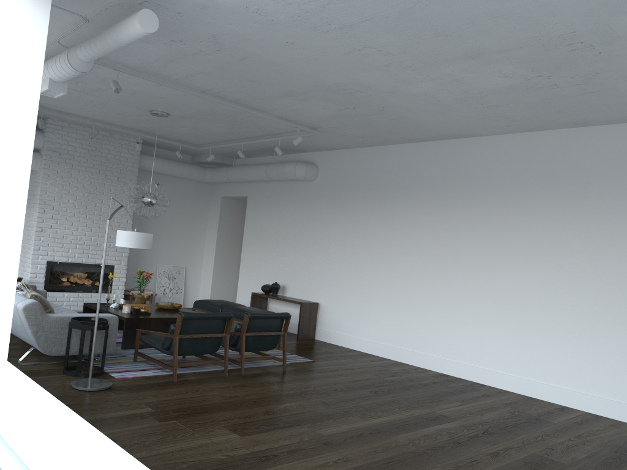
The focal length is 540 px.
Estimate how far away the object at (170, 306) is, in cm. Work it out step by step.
Edge pixels: (155, 305), (182, 305)
True size ≈ 39.2 cm
Size in the image = 182 − 155 = 27 px
Distance = focal length × true size ÷ size in the image = 540 × 39.2 ÷ 27 = 784.0 cm
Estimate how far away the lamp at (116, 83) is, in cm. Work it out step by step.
Edge pixels: (117, 71), (120, 92)
True size ≈ 22.9 cm
Size in the image = √((120 − 117)² + (92 − 71)²) = 21 px
Distance = focal length × true size ÷ size in the image = 540 × 22.9 ÷ 21 = 588.9 cm
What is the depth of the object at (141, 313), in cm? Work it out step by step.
Edge pixels: (132, 313), (150, 314)
True size ≈ 24.6 cm
Size in the image = √((150 − 132)² + (314 − 313)²) = 18 px
Distance = focal length × true size ÷ size in the image = 540 × 24.6 ÷ 18 = 738.0 cm
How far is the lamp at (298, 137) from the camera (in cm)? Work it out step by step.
Edge pixels: (299, 129), (293, 143)
True size ≈ 21.7 cm
Size in the image = √((299 − 293)² + (143 − 129)²) = 15 px
Distance = focal length × true size ÷ size in the image = 540 × 21.7 ÷ 15 = 781.2 cm
